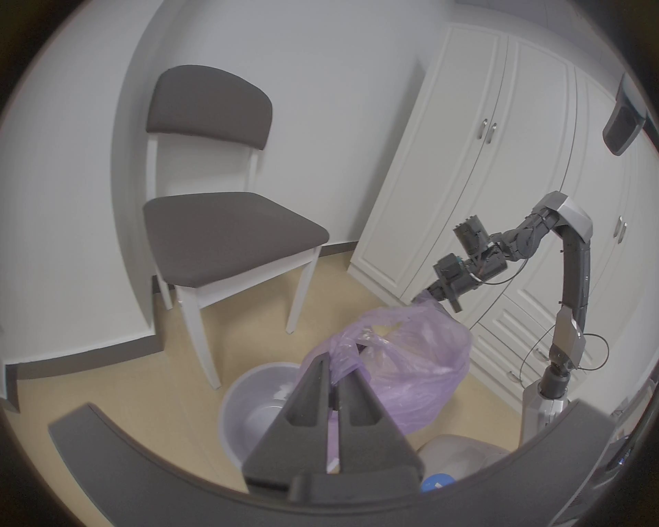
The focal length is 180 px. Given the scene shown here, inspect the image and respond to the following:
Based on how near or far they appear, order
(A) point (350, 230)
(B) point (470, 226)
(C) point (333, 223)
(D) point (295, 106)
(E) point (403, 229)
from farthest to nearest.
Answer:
(A) point (350, 230)
(C) point (333, 223)
(E) point (403, 229)
(D) point (295, 106)
(B) point (470, 226)

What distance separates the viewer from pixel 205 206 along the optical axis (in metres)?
0.369

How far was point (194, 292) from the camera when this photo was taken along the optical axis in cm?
22.5

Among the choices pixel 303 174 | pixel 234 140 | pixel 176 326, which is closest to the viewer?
pixel 234 140

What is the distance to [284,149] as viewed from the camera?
0.648 m

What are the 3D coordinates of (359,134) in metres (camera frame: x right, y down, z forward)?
(0.167, -0.719, 0.846)

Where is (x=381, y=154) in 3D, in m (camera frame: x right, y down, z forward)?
(0.357, -0.748, 1.066)

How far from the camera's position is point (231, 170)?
55.5 cm

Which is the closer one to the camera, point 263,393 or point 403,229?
point 263,393

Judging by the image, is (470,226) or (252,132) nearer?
(470,226)

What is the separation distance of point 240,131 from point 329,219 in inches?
29.27

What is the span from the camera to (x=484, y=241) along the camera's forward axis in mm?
251

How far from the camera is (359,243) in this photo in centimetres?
109.2

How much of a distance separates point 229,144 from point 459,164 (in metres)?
0.949

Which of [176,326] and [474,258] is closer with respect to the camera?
[474,258]

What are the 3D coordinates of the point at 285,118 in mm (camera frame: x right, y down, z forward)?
(-172, -568, 564)

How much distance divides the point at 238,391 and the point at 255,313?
0.451 metres

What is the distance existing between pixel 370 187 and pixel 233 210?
106.0cm

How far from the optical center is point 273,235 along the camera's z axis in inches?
13.81

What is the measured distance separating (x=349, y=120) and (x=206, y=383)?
1232 mm

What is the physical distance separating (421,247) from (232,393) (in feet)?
3.033

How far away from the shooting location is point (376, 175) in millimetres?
1165

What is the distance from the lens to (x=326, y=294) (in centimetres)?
95.1
